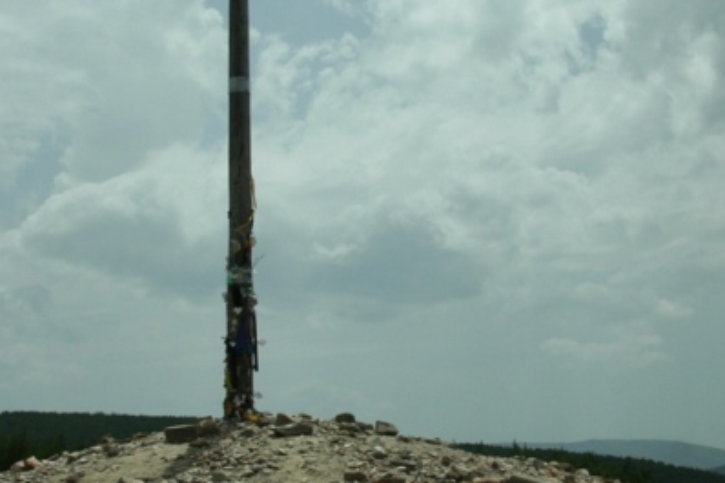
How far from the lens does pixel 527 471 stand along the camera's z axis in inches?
705

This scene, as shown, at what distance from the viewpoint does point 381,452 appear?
17.0 meters

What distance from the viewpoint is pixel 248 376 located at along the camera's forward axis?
18.1 metres

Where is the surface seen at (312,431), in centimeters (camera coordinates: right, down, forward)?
(-65, 250, 1749)

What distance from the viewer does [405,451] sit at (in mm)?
17461

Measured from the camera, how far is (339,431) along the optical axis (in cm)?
1806

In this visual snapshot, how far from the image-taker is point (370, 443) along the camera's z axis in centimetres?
1748

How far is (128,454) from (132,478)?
1.52 m

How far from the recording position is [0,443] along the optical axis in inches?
1885

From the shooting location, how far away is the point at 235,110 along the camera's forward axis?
18094 mm

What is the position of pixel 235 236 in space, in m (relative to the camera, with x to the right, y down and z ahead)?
(-1.69, -0.07, 18.00)

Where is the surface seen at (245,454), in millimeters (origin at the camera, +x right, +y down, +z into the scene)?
(-1437, 2623, 16400)

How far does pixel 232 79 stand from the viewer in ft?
59.8
